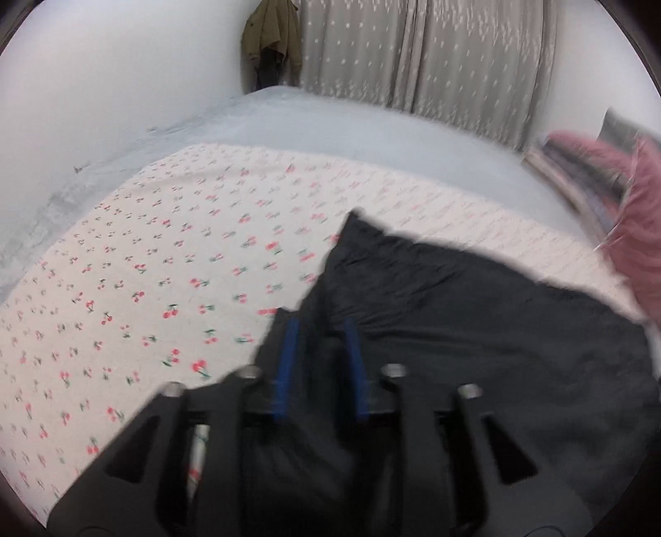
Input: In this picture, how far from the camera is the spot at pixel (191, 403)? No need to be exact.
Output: 68 mm.
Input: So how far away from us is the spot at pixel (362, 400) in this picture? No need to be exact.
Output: 70 mm.
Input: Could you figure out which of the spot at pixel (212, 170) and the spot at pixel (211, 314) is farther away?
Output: The spot at pixel (212, 170).
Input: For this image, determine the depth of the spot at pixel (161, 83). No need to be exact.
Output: 916 mm.
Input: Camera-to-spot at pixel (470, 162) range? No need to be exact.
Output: 603 mm.
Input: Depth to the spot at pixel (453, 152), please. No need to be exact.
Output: 634 mm.
